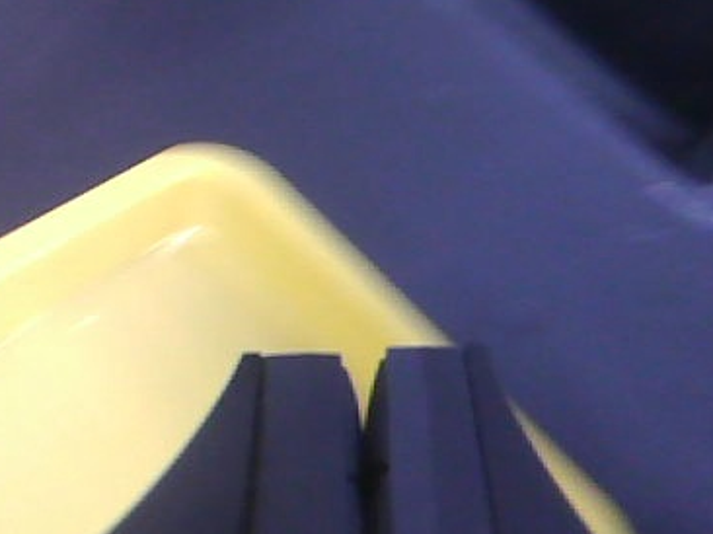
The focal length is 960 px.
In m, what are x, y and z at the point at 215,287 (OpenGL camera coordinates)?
(-0.061, -0.009, -0.417)

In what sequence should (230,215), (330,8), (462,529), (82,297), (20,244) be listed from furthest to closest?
(330,8) > (230,215) > (82,297) > (20,244) > (462,529)

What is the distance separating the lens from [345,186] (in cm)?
48.2

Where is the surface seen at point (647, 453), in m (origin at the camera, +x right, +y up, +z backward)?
(0.135, -0.086, -0.456)

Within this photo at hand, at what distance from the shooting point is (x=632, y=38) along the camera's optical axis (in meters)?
1.066

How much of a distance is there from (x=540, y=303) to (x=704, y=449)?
102 mm

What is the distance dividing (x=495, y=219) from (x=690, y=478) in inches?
6.11

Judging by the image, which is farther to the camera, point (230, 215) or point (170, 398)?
point (230, 215)

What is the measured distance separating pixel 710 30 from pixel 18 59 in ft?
2.604

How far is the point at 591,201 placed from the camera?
1.790 feet

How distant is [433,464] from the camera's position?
0.093m

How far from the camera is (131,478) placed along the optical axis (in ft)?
1.175

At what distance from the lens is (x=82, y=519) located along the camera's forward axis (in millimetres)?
344

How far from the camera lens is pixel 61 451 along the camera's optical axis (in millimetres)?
353

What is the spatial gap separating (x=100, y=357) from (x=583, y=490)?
214mm

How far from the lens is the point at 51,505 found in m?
0.342

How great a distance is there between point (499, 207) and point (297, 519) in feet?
1.435

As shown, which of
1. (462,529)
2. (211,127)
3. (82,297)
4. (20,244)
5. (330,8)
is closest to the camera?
(462,529)

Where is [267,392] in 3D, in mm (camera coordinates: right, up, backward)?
(-10, -14, -107)

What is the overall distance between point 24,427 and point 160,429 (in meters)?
0.049

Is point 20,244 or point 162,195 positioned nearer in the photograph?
point 20,244

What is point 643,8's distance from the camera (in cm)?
104.2

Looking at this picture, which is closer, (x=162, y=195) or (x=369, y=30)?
(x=162, y=195)
